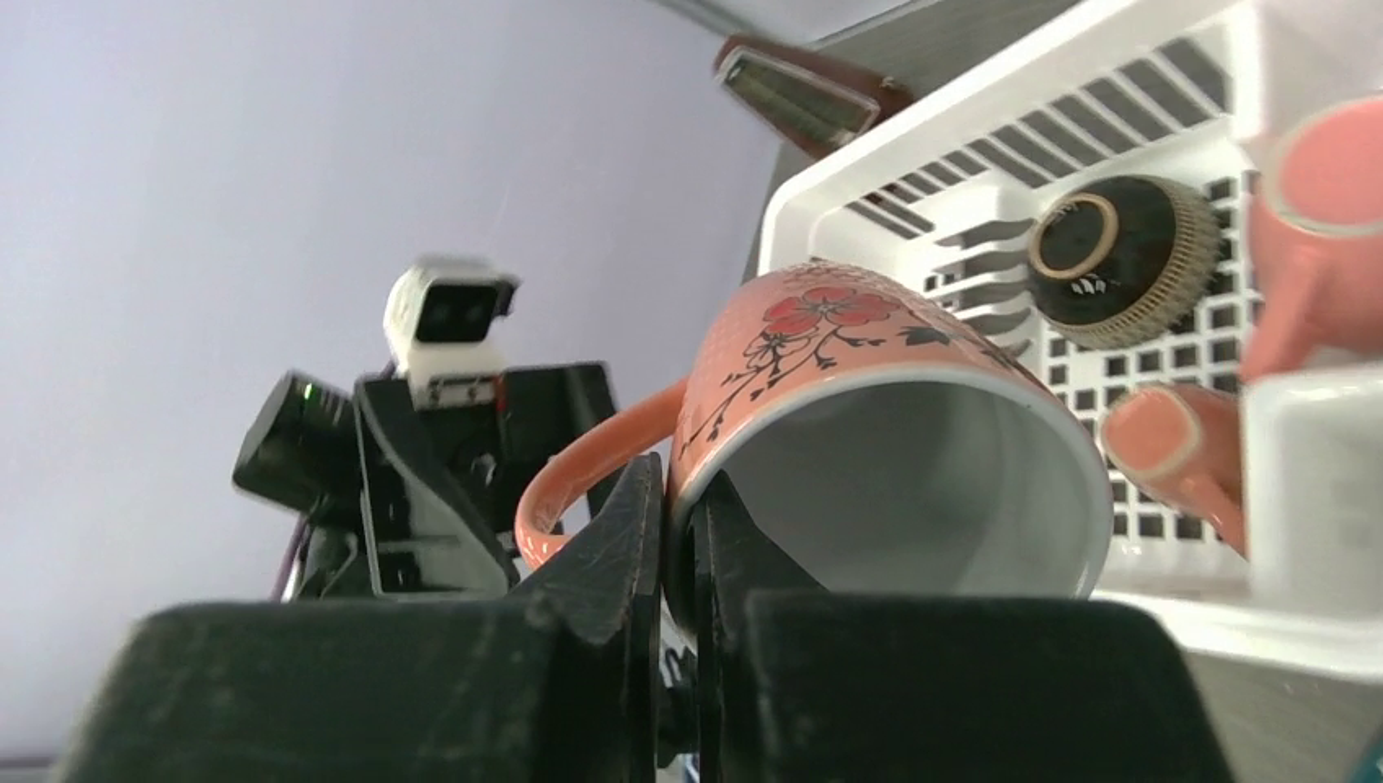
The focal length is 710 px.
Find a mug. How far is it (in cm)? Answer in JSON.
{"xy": [909, 460], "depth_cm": 16.8}
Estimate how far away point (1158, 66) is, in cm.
37.8
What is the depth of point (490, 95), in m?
0.803
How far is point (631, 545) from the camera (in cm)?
9.4
